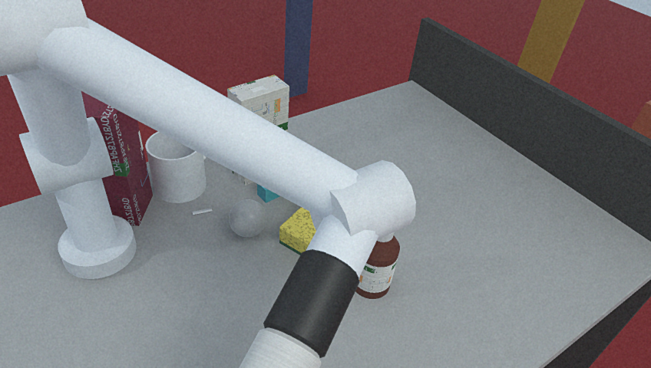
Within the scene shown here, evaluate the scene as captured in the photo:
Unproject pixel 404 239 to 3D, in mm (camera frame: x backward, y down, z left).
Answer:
(-769, 87, -123)

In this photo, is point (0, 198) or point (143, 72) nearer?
point (143, 72)

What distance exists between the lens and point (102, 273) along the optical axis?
66.1cm

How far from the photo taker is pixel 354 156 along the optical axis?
3.010ft

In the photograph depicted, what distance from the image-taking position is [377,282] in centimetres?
65.5

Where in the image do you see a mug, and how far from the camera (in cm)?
(175, 172), 74.8 cm

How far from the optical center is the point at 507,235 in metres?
0.794

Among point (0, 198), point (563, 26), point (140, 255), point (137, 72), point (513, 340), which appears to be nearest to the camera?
point (137, 72)

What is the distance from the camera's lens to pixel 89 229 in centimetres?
63.1

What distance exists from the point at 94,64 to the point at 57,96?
3.33 inches

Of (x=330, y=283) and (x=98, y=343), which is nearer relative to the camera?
(x=330, y=283)

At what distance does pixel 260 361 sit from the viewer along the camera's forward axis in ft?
1.287

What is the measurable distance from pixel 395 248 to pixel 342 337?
0.440 ft

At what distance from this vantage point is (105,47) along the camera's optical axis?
1.302 ft

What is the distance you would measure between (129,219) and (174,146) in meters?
0.146

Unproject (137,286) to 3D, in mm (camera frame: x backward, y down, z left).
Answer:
(-665, 139, 255)

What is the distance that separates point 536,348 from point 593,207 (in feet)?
1.127

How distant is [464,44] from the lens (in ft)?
3.257
